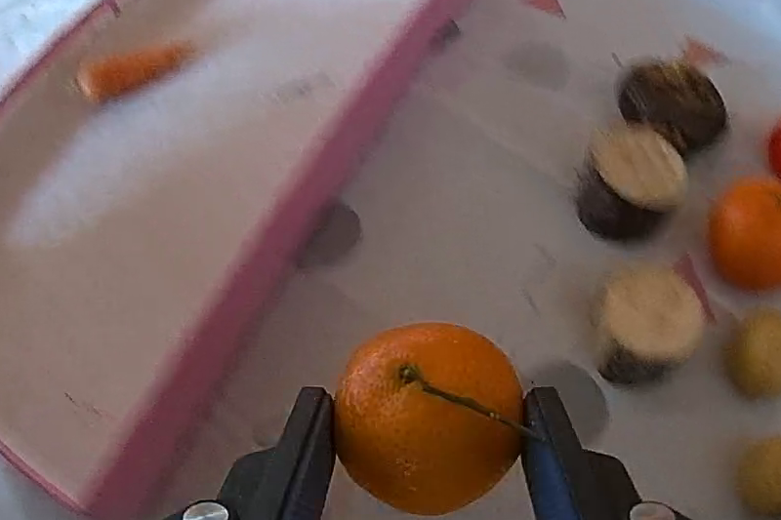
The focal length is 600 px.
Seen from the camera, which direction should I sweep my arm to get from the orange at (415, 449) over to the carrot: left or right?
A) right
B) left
B

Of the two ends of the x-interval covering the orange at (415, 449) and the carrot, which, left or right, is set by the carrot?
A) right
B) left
B

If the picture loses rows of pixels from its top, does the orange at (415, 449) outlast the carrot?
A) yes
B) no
A

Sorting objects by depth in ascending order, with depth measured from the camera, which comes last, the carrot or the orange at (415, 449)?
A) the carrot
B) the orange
A

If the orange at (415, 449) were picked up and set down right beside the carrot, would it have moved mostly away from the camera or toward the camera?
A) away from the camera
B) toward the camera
A

